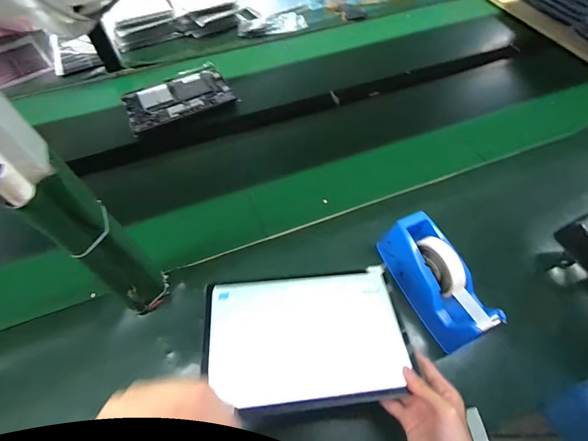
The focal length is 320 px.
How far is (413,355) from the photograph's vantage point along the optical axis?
414mm

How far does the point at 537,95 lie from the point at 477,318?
76.5 centimetres

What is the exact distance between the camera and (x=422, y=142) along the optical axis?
730 mm

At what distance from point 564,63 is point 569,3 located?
0.585 feet

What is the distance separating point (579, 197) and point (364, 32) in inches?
29.70

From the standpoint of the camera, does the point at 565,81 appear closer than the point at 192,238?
No

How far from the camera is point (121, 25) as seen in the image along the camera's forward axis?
0.895 metres

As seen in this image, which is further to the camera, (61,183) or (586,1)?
(586,1)

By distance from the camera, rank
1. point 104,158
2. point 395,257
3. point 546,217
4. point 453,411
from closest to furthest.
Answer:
1. point 453,411
2. point 395,257
3. point 546,217
4. point 104,158

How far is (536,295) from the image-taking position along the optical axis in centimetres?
66.3

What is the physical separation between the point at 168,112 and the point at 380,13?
766mm

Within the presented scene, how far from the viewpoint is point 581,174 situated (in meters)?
0.672

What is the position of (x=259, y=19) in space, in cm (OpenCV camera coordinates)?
(-11.0, -63.6, 102.0)

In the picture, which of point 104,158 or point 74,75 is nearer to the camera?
point 104,158

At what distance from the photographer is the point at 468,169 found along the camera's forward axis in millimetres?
679

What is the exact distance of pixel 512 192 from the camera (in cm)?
66.4

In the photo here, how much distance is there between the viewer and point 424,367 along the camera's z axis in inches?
15.82

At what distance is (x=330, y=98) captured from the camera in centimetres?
83.3

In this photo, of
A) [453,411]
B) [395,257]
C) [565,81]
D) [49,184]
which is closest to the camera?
[49,184]

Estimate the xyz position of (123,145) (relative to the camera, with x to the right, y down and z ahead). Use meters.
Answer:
(-0.391, -0.173, 0.739)

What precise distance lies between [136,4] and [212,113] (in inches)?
17.38

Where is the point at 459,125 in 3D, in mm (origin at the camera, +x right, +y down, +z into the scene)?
(381, -217, 740)

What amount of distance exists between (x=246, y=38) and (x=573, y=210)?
0.936 meters
